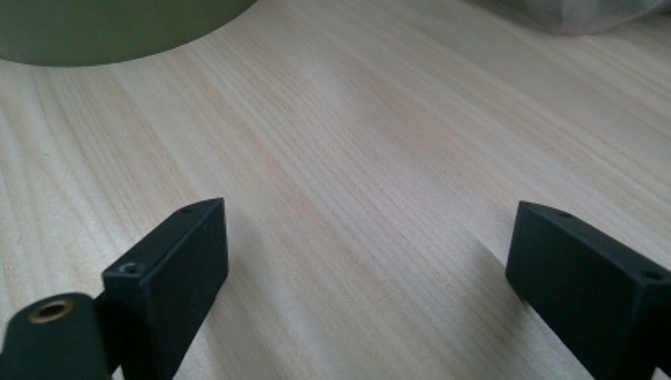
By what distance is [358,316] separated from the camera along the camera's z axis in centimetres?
10.0

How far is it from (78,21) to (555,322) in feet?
0.590

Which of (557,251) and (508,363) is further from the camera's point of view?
(508,363)

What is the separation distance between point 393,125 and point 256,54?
6.8 centimetres

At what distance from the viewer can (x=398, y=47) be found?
15.4 centimetres

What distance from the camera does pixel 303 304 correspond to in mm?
102

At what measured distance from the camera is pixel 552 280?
0.075m

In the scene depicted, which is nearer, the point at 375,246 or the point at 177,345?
the point at 177,345

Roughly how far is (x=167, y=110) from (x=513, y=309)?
138 mm

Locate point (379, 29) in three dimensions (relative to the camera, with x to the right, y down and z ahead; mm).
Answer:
(20, -73, 159)

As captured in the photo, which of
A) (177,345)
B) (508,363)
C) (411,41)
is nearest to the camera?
(177,345)

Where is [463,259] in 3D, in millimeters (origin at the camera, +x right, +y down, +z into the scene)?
(39, 21, 108)

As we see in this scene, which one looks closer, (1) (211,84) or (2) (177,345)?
(2) (177,345)

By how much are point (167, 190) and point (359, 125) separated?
72 mm

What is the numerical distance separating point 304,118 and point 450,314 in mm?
84

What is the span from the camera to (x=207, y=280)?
79 mm

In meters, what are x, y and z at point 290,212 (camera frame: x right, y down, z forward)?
(-0.015, 0.007, 0.116)

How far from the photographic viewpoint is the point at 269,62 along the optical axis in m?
0.149

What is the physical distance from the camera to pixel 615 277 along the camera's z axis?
61mm

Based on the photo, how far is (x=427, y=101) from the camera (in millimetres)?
139

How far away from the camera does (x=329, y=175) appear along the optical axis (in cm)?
12.3

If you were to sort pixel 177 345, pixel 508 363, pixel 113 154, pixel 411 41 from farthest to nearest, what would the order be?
pixel 411 41
pixel 113 154
pixel 508 363
pixel 177 345

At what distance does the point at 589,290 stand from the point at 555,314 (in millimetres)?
11
